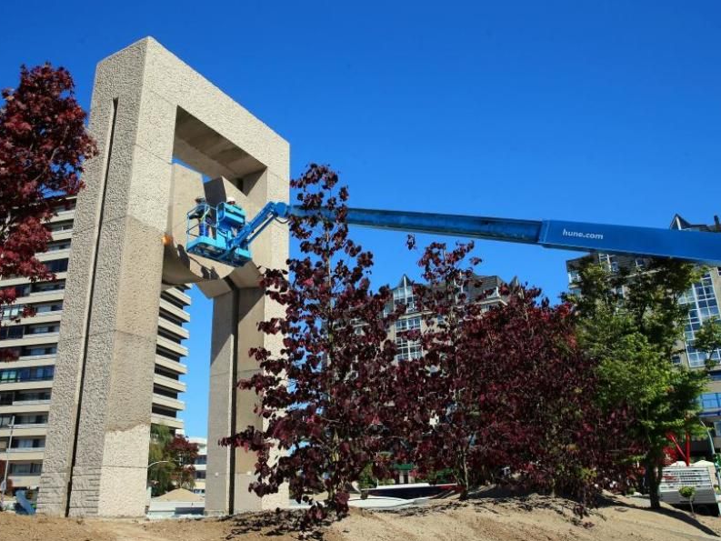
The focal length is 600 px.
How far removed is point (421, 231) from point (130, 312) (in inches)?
338

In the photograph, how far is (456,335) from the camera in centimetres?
1471

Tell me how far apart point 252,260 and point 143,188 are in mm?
4103

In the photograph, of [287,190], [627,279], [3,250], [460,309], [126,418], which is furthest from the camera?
[627,279]

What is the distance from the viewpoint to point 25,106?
9342 mm

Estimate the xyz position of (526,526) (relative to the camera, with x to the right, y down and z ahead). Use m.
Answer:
(3.19, 4.93, 11.70)

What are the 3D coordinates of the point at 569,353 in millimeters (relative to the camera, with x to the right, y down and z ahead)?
(6621, 2626, 19381)

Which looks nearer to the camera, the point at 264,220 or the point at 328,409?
the point at 328,409

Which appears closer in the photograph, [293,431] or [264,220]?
[293,431]

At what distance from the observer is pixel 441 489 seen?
3891 cm

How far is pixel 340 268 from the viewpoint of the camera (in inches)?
393

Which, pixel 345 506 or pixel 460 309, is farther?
pixel 460 309

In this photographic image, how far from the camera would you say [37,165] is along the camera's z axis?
9.09 meters

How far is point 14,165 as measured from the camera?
8.65 meters

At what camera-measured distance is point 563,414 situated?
16.7 metres

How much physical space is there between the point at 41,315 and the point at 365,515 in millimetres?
70421

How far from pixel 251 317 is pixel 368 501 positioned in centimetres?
1044

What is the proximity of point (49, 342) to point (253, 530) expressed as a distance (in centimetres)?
6915

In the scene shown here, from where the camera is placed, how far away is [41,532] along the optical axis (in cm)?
719

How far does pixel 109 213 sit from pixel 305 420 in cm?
700

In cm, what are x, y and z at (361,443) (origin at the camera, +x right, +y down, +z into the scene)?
(1, 258, 899)

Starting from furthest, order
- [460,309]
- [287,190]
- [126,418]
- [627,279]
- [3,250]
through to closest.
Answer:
[627,279] > [287,190] > [460,309] > [126,418] > [3,250]

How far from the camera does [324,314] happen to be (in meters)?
9.67
